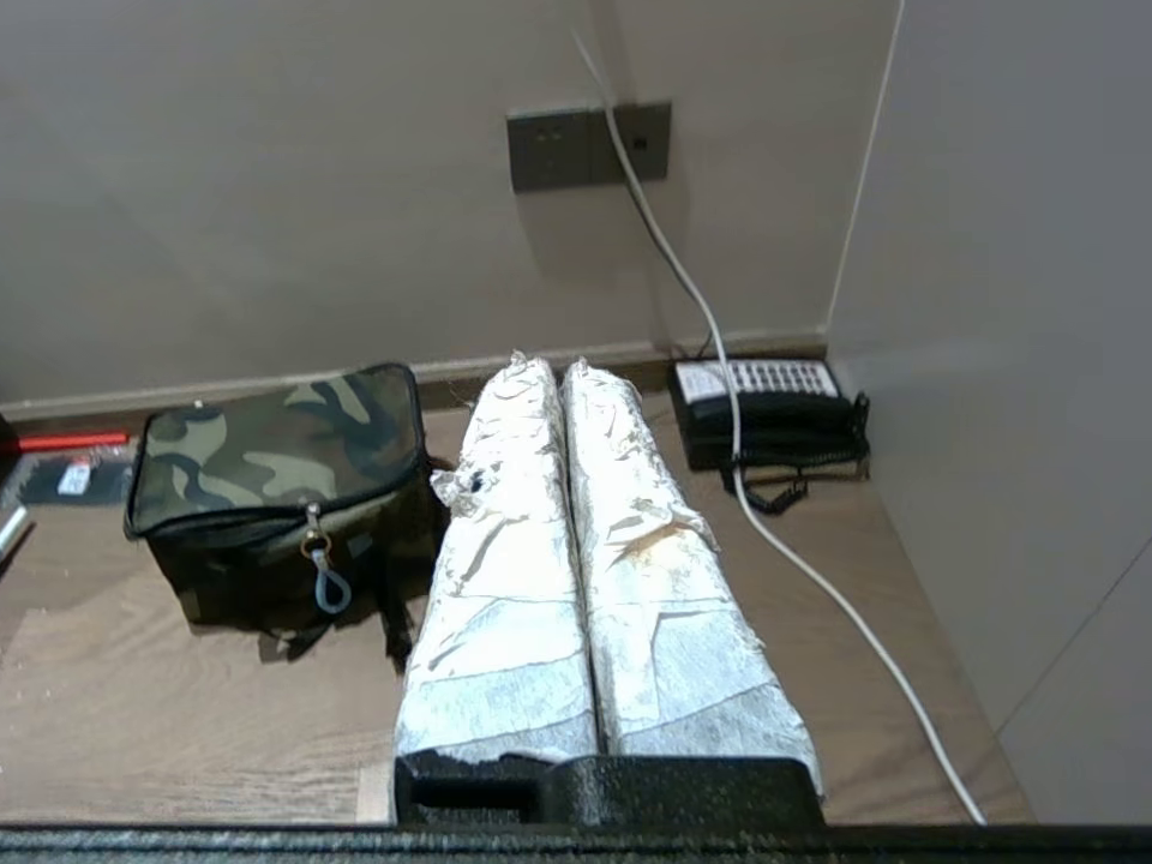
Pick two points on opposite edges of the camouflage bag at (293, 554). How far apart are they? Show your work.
Real size ≈ 28.2 cm
Endpoints: (260, 396), (312, 642)
Size in the image = √((312 − 260)² + (642 − 396)²) = 251 px
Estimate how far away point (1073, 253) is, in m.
0.56
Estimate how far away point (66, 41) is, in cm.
75.6
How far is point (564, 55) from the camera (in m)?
0.78
